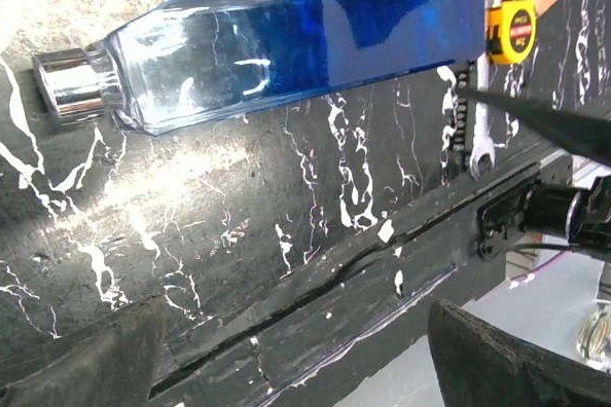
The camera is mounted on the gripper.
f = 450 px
The silver cap measures 3 cm across.
The z-distance from the camera to the bottle at x=180, y=77 is 22 cm.
